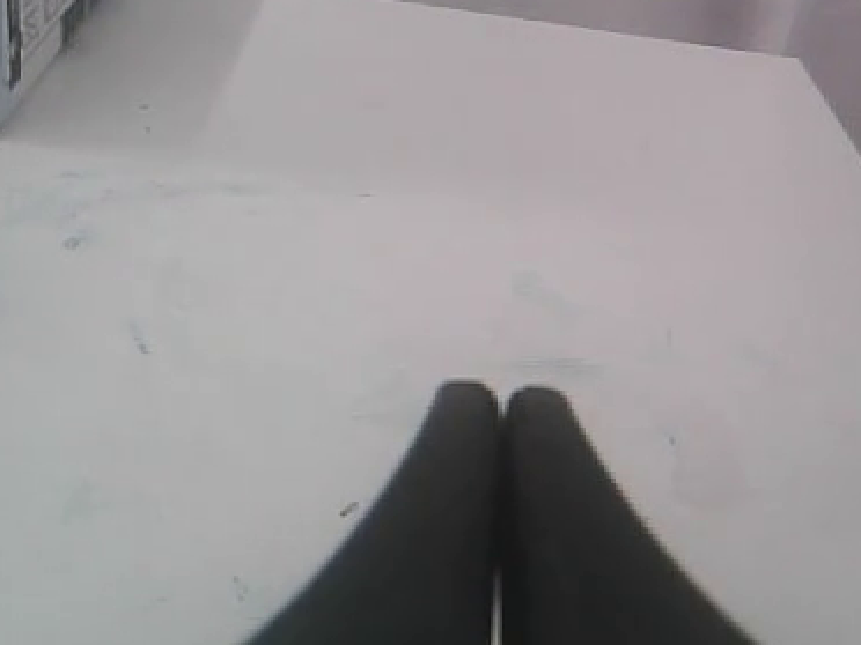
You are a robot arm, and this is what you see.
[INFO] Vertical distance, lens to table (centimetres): 26.9
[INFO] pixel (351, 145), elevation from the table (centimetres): 0.0
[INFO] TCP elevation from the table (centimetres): 18.4
